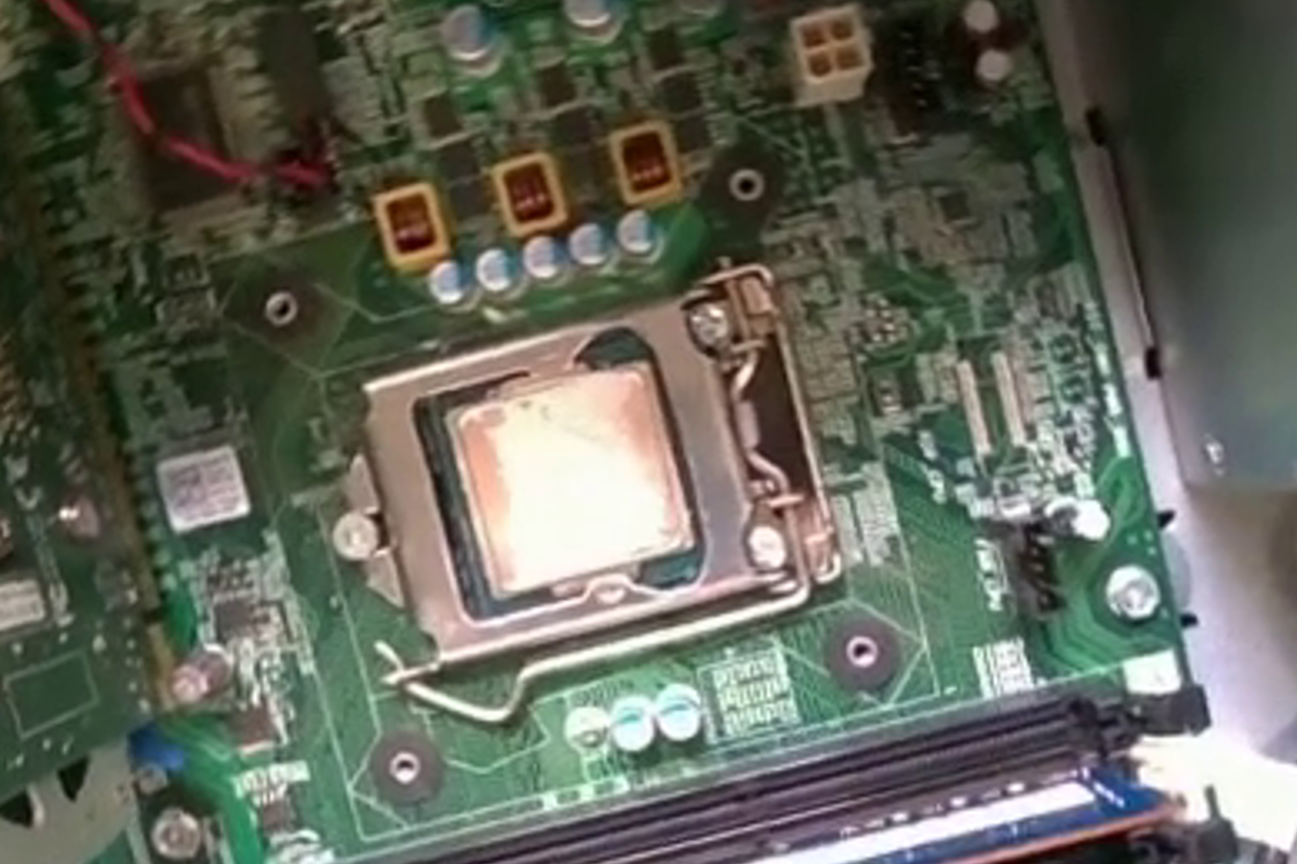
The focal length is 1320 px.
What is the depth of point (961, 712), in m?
0.208
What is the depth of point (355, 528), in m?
0.207
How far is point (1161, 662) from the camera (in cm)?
20.8
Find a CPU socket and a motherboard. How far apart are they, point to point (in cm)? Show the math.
CPU socket: pixel (591, 492), depth ≈ 20.3 cm
Motherboard: pixel (428, 285), depth ≈ 20.4 cm
Gap across the image ≈ 4.1 cm
Depth gap = 20.4 - 20.3 = 0.1 cm
Straight-line distance = √(gap across the image² + depth gap²) = √(4.1² + 0.1²) = 4.1 cm
